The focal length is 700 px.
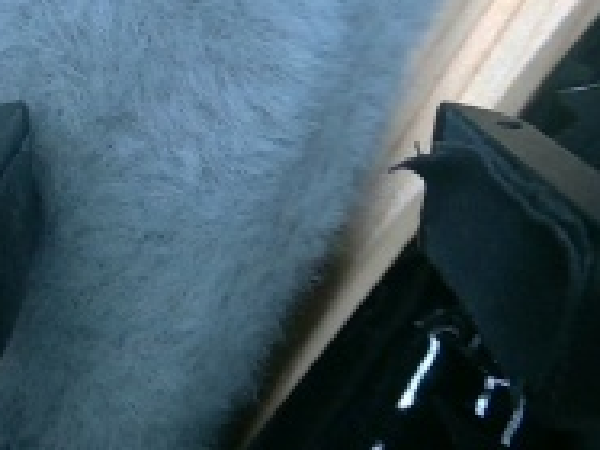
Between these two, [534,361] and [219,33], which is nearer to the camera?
[534,361]

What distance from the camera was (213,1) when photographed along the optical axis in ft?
0.363

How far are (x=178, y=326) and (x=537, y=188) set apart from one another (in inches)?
2.06

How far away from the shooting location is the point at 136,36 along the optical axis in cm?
10.9

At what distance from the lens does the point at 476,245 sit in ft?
0.309

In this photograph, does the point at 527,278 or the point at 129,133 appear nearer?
the point at 527,278

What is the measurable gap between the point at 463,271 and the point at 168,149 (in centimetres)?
4.6

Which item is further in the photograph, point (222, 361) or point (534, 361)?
point (222, 361)

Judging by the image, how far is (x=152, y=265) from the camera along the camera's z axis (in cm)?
10.3

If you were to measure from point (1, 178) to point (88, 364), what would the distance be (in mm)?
33

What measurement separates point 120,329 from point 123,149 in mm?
28

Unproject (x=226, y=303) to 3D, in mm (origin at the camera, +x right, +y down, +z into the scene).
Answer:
(-11, 12, 105)

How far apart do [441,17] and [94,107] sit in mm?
65

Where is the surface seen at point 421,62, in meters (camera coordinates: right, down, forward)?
(0.021, -0.029, 0.126)

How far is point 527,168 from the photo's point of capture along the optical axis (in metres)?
0.086

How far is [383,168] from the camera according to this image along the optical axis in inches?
4.60

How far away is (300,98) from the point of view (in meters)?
0.108

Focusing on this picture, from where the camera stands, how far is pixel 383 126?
117mm

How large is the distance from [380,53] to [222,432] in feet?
0.214

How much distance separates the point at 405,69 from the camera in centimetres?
12.1

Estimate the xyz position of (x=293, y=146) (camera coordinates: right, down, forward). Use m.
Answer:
(-0.001, -0.012, 0.108)
